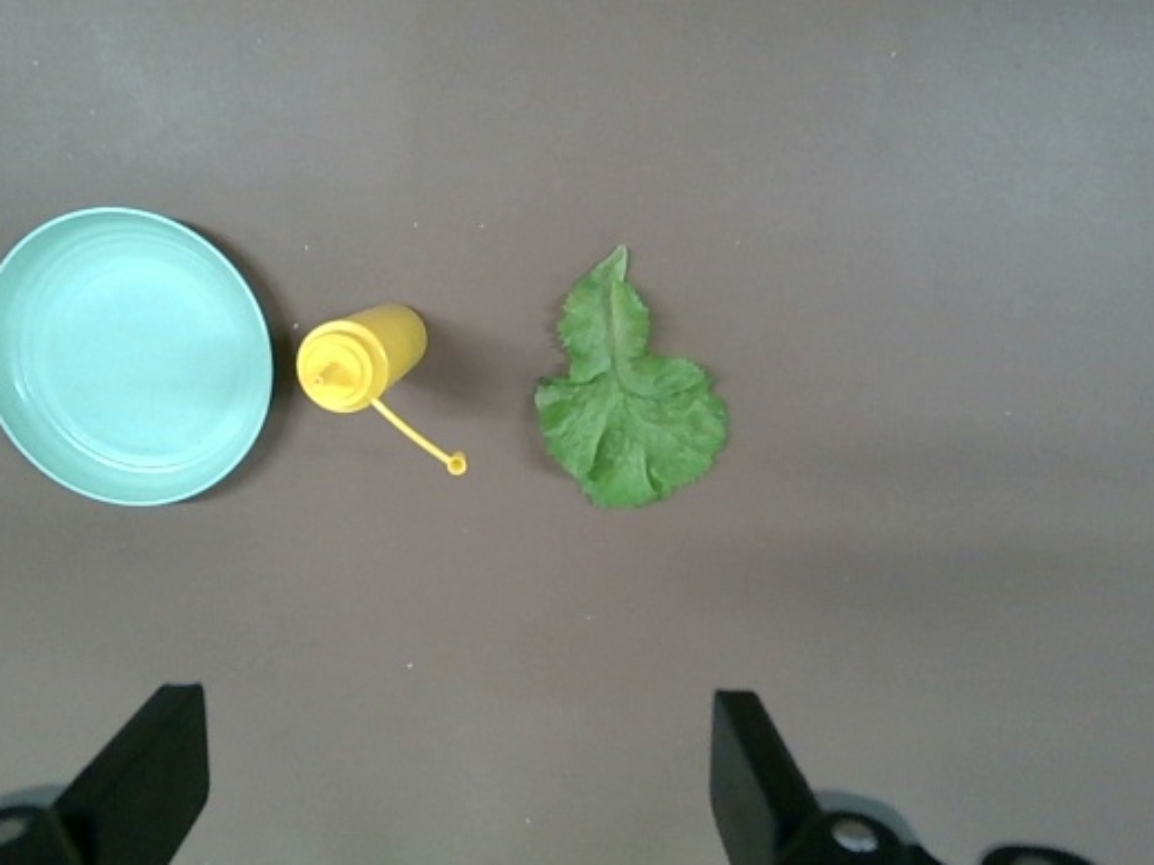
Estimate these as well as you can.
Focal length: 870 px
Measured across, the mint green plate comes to 20.1 centimetres.
